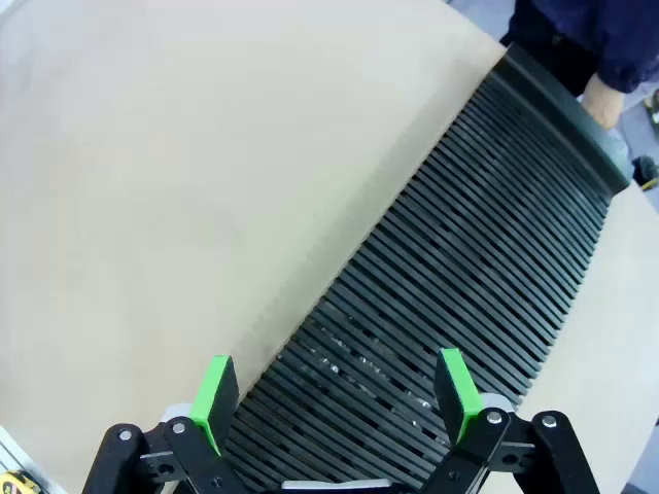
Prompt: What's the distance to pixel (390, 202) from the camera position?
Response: About 0.271m from the camera.

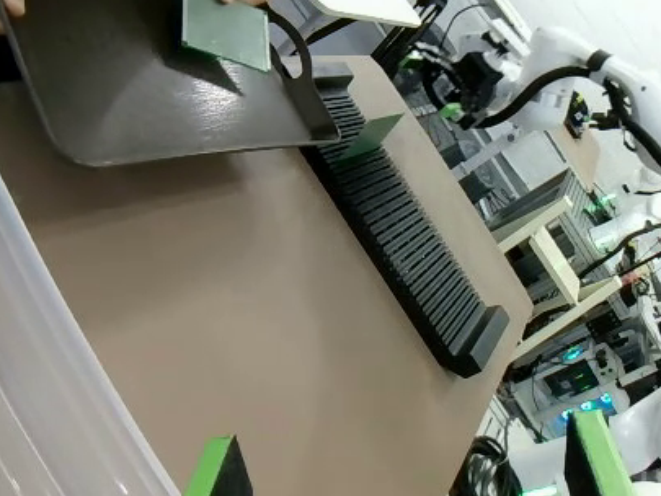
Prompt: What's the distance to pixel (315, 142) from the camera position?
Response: About 0.692m from the camera.

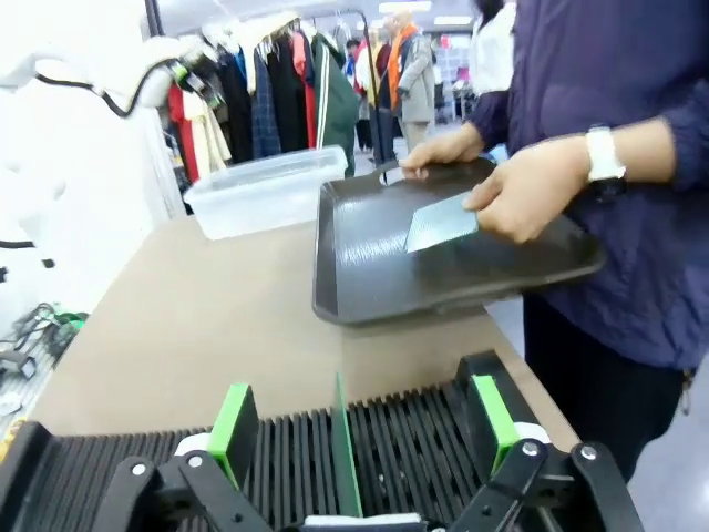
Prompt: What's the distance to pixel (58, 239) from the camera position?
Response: About 0.771m from the camera.

